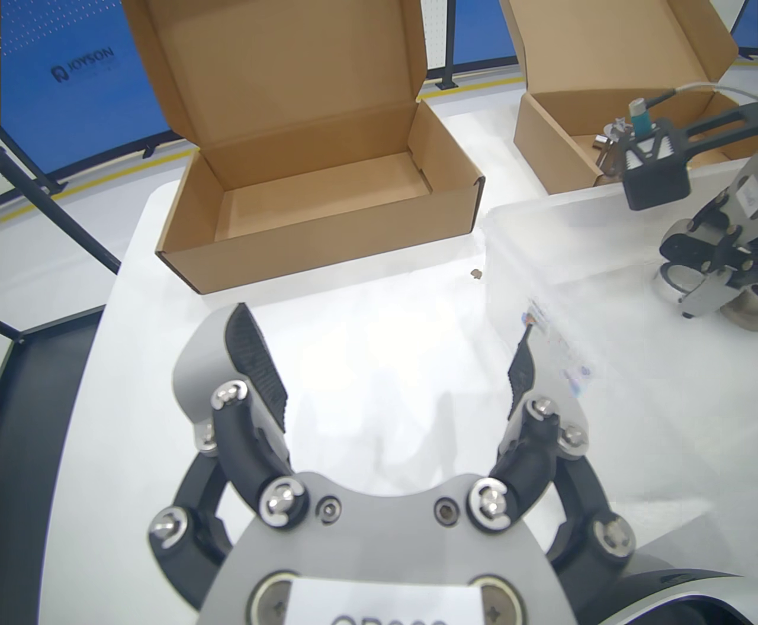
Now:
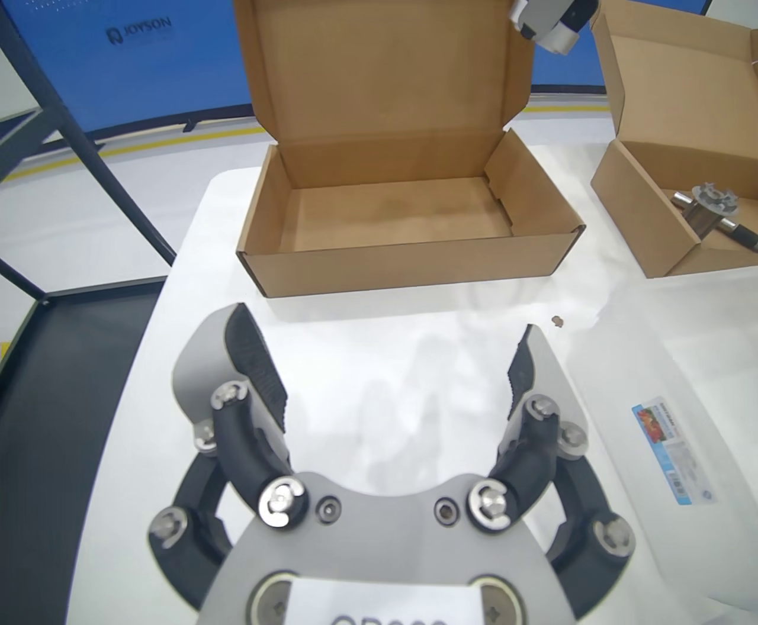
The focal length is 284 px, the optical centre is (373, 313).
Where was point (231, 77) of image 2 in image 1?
hidden
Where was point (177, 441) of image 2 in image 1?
[131, 477]
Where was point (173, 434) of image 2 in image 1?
[127, 471]
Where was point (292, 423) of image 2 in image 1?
hidden
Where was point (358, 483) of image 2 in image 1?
hidden
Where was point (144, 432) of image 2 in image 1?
[100, 470]
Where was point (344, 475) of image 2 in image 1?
hidden
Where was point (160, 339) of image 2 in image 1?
[111, 374]
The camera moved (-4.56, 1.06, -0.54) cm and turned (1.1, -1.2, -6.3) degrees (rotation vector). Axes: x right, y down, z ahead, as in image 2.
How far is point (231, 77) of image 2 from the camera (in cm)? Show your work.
Same point in image 1: hidden, so can't triangulate
Estimated depth ≈ 170.2 cm
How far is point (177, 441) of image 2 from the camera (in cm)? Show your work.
Same point in image 1: (131, 477)
Lens distortion: too large to triangulate
Estimated depth ≈ 22.3 cm
